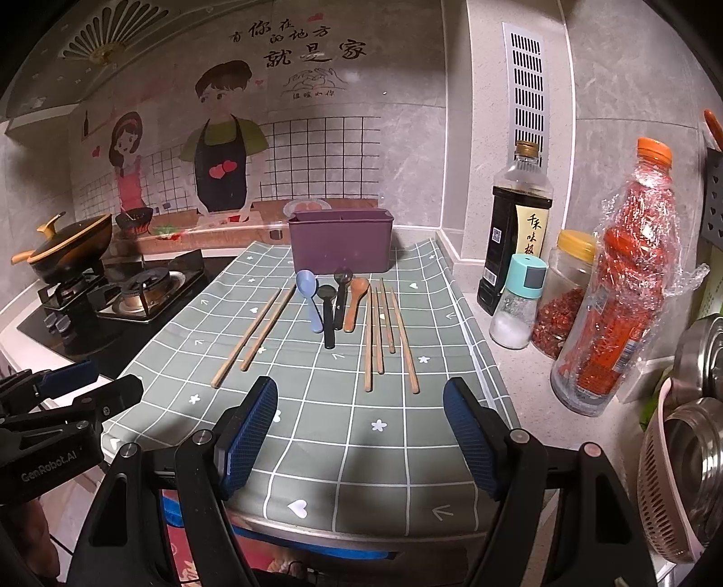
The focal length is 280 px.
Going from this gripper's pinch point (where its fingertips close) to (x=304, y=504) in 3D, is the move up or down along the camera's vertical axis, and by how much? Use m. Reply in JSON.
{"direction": "down", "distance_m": 0.100}

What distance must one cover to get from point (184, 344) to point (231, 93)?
0.58m

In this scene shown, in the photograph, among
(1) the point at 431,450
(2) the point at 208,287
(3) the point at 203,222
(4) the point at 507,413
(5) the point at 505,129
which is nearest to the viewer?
(1) the point at 431,450

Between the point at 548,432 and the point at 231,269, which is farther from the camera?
the point at 231,269

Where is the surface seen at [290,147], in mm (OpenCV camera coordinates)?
(-160, -356, 537)

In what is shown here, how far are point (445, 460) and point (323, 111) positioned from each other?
0.64 metres

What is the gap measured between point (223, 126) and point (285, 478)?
2.330 feet

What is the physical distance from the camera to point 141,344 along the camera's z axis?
1.036 ft

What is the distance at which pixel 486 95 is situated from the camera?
0.30 metres

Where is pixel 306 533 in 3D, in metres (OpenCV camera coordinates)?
(-0.038, 0.156, 0.140)

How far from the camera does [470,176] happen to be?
37.3 centimetres

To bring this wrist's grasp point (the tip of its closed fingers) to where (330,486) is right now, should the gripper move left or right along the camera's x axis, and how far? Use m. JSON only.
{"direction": "left", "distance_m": 0.023}

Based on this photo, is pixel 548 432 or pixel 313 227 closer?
pixel 548 432

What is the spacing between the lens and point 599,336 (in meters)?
0.19

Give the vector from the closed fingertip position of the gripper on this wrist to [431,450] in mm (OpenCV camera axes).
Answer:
(55, 79, 67)

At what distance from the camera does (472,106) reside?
0.31 m

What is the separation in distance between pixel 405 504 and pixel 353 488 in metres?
0.04

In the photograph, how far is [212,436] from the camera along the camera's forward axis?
0.231 feet

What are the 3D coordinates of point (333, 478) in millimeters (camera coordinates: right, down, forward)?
(-20, 125, 172)

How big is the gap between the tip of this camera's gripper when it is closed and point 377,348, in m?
0.19

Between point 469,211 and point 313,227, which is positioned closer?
point 469,211

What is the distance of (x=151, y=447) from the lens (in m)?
0.17

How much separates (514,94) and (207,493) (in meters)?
0.52

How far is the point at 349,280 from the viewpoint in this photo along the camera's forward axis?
1.564 ft

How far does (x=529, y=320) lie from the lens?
30.1 centimetres

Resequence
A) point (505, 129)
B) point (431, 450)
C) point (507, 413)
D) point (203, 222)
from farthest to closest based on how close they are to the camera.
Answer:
point (203, 222) → point (505, 129) → point (507, 413) → point (431, 450)

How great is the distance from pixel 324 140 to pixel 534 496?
2.106 ft
